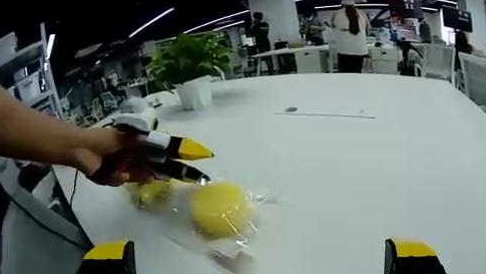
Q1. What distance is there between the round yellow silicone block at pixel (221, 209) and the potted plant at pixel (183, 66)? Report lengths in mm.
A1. 699 mm

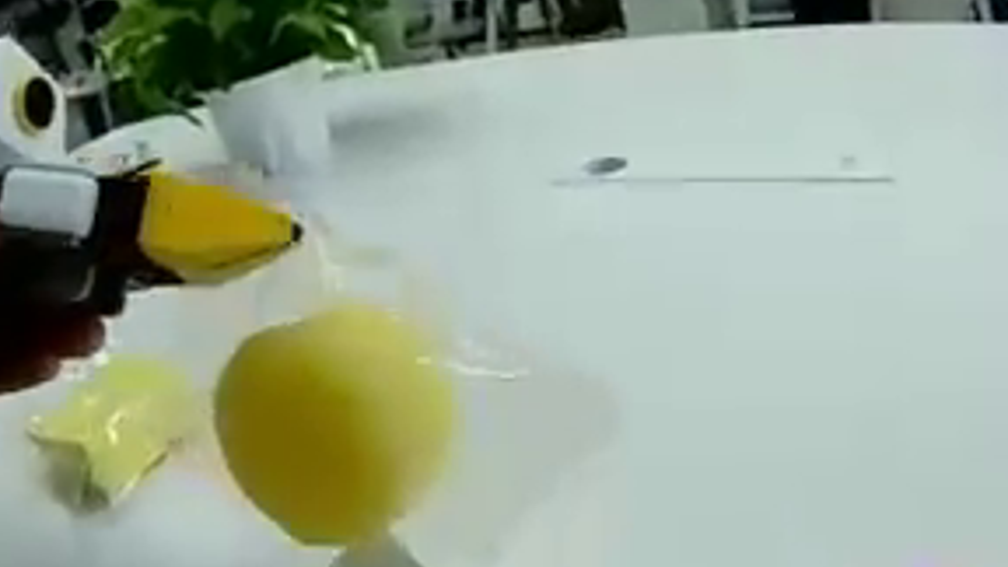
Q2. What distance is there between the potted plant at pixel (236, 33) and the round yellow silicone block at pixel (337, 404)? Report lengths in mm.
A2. 712 mm

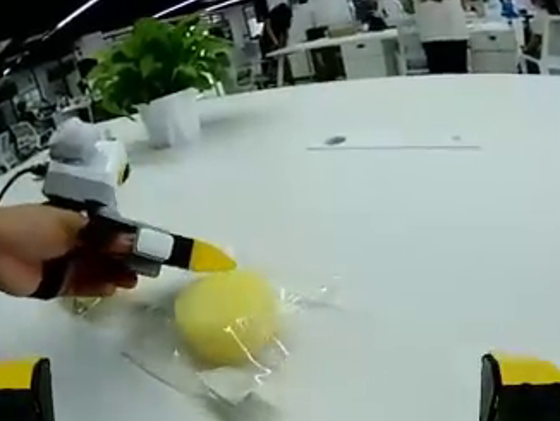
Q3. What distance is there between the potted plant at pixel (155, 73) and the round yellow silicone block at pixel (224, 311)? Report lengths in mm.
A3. 694 mm

